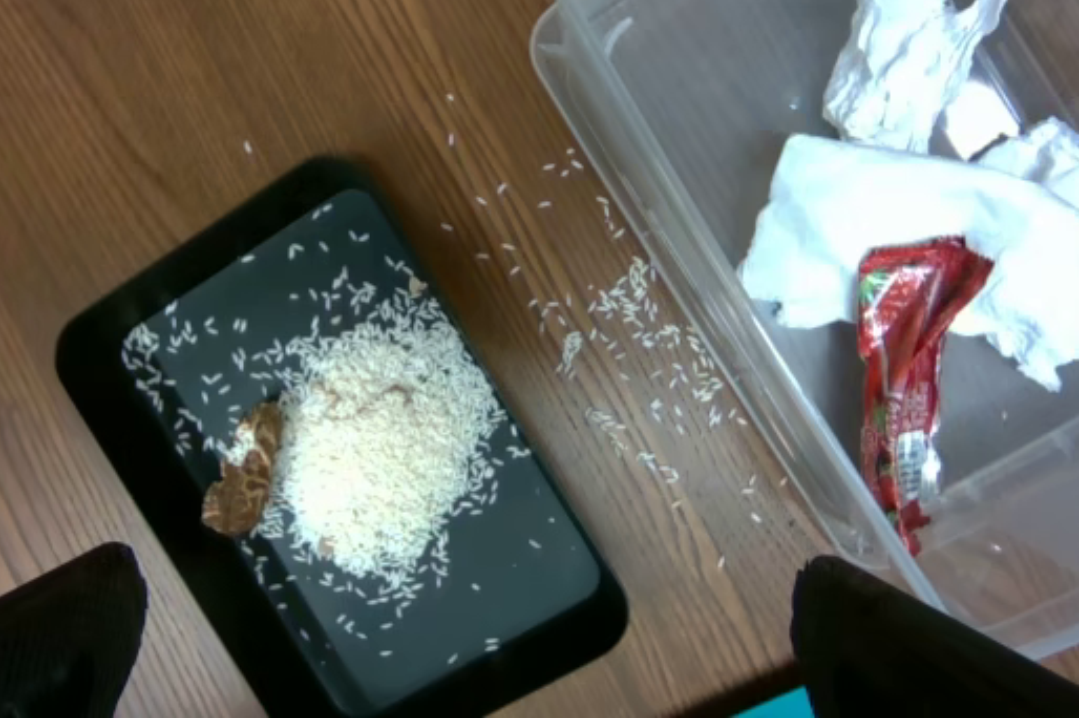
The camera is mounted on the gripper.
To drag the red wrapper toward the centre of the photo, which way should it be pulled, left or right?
left

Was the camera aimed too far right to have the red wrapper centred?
no

